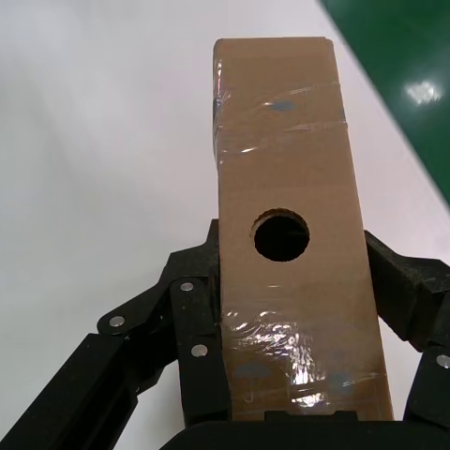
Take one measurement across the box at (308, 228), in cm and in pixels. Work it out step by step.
True size ≈ 4.7 cm
Edge pixels: (219, 243), (361, 220)
Size in the image = √((361 - 219)² + (243 - 220)²) = 144 px
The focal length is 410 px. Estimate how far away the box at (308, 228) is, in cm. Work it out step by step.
Distance = focal length · true size / size in the image = 410 · 4.7 / 144 = 13.4 cm
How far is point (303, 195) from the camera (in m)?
0.139
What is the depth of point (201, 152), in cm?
42.5
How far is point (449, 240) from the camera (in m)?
0.434
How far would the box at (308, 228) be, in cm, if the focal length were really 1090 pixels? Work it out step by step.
Distance = focal length · true size / size in the image = 1090 · 4.7 / 144 = 35.6 cm
